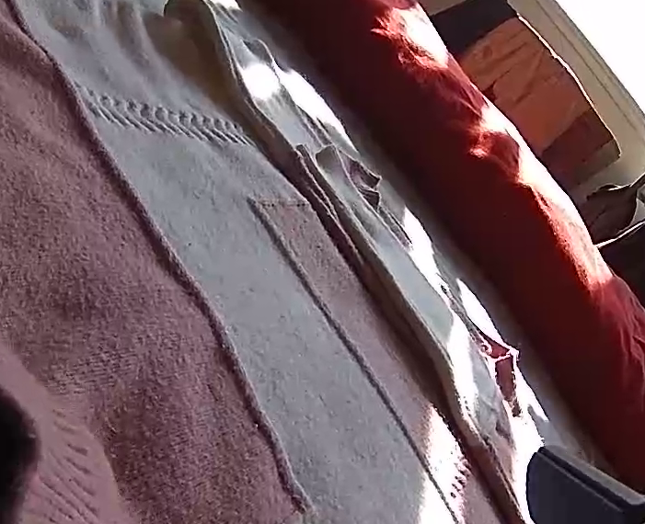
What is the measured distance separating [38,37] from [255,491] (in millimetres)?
221

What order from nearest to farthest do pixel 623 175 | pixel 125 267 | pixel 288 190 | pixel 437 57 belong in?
pixel 125 267 → pixel 288 190 → pixel 437 57 → pixel 623 175

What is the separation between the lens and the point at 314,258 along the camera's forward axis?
36.8 cm

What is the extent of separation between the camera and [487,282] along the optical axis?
819 mm

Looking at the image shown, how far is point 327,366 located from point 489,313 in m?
0.457

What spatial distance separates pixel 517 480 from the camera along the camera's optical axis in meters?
0.396

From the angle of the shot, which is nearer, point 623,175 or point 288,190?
point 288,190

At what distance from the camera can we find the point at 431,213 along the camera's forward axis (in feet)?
2.667

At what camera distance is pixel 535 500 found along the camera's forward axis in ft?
0.409

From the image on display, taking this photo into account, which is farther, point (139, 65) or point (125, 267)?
point (139, 65)

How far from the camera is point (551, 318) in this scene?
0.823 m

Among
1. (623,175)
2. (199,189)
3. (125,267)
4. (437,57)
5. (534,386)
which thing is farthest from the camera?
(623,175)

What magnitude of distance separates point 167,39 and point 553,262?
1.908 feet

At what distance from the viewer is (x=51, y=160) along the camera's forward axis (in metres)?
0.234

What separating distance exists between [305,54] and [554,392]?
0.511 metres

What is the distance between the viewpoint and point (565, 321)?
81.8 cm

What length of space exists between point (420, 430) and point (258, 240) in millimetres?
127

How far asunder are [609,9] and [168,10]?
2454mm

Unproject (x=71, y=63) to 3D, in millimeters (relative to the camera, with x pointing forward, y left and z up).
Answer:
(297, 117, 94)

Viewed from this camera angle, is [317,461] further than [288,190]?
No

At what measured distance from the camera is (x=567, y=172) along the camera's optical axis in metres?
1.968

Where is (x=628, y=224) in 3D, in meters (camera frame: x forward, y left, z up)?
(1.981, -0.952, 0.122)

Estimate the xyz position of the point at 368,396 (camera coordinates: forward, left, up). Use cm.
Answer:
(31.8, -2.2, -6.3)
